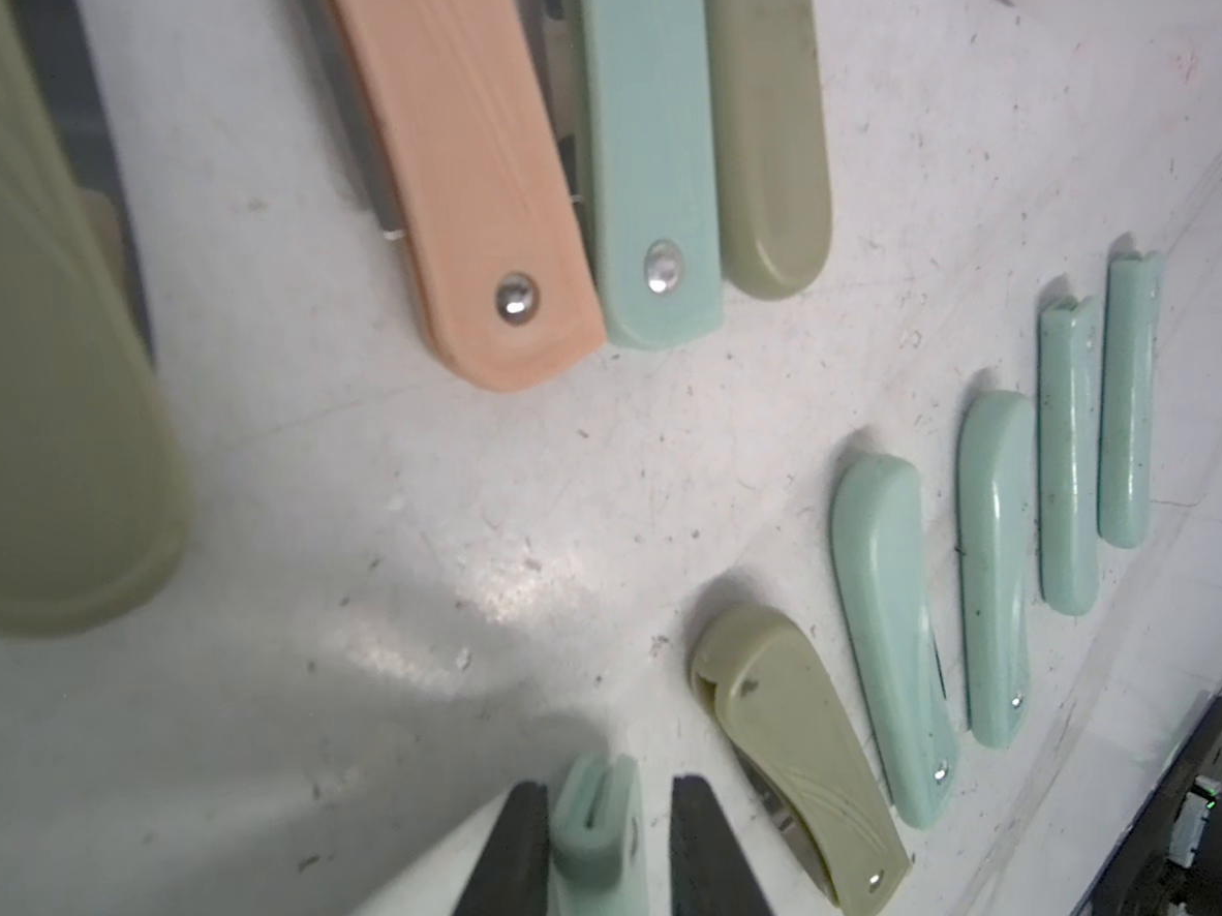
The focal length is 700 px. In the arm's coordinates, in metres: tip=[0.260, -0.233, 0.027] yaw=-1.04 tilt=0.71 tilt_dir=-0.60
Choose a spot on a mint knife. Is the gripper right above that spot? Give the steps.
Mint knife: pixel (592, 854)
Going straight down, the gripper lands at: (531, 758)
Offset right in the picture ≈ 0.000 m
Offset up in the picture ≈ -0.007 m
Picture right, in the arm's axes = (cos(yaw), sin(yaw)) = (cos(-1.04), sin(-1.04)) = (0.506, -0.862)
Picture up, in the arm's axes = (-sin(yaw), cos(yaw)) = (0.862, 0.506)
Move = offset right * picture right + offset up * picture up = 0.000 * (0.506, -0.862) + (-0.007) * (0.862, 0.506) = (-0.006, -0.004) m
New position = tip + move = (0.260, -0.233) + (-0.006, -0.004) = (0.254, -0.237) m
Length of the move = sqrt((-0.006)^2 + (-0.004)^2) = 0.007 m
Lined up (within 0.02 m)? 0.007 < 0.02, so yes
